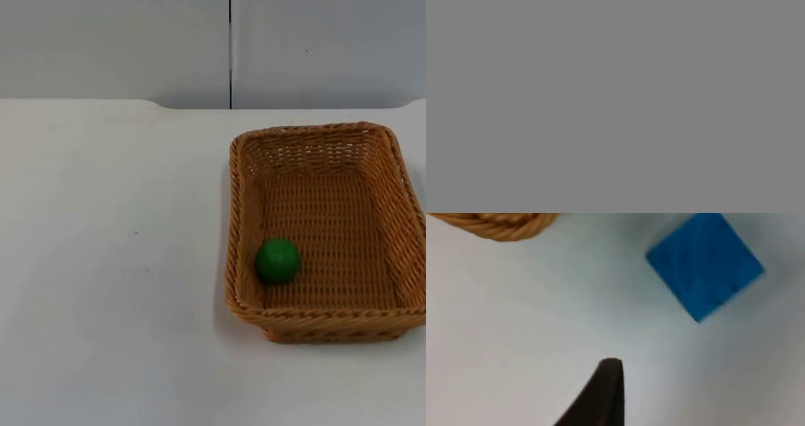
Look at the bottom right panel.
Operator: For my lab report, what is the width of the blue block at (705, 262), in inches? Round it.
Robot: 2 inches
